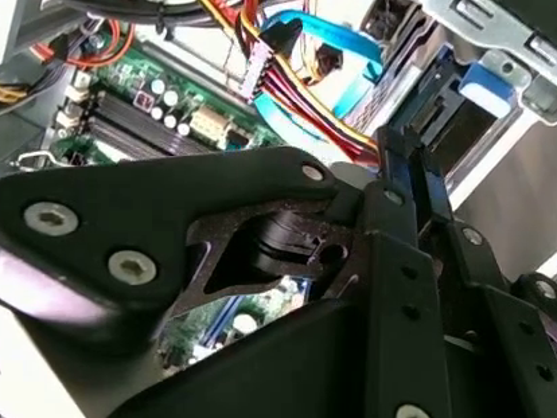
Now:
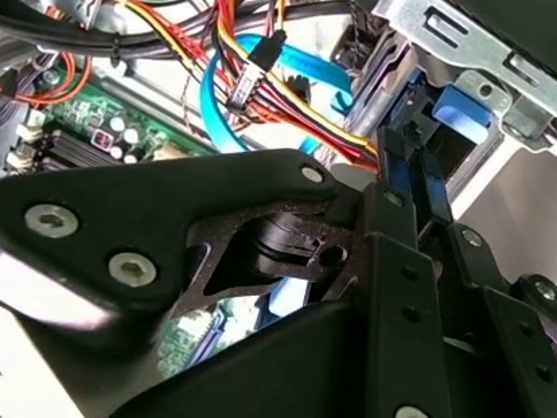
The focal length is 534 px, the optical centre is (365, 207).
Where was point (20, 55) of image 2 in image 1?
[71, 21]
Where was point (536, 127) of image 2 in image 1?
[553, 101]
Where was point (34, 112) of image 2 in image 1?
[80, 73]
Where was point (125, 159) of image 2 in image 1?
[165, 119]
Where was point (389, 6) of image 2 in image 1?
out of view
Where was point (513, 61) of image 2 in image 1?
[533, 43]
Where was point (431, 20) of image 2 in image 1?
[460, 5]
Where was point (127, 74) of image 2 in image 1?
[167, 39]
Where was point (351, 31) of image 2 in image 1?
[382, 1]
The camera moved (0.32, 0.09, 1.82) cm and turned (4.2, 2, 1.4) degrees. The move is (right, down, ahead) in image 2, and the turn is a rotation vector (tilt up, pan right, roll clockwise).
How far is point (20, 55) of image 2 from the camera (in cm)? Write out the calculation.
In image 1: (71, 21)
Lens distortion: small
Corrected for the turn = (71, 21) rotated by (-4.2, -2, -1.4) degrees = (49, 68)
Shift in x = 49 - 20 = 29 px
Pixels from centre = 49 - 365 = -316 px
Depth = (focal length · move right - pixels from centre · move ahead) / shift = (534 · 0.32 - (-316) · 1.82) / 29 = (170.88 - (-575.12)) / 29 = 746 / 29 = 25.7 cm
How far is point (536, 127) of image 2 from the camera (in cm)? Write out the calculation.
In image 1: (553, 101)
Lens distortion: small
Corrected for the turn = (553, 101) rotated by (-4.2, -2, -1.4) degrees = (528, 138)
Shift in y = 138 - 127 = 11 px
Pixels from centre = 138 - 207 = -69 px
Depth = (focal length · move down - pixels from centre · move ahead) / shift = (534 · 0.09 - (-69) · 1.82) / 11 = (48.06 - (-125.58)) / 11 = 173.64 / 11 = 15.8 cm
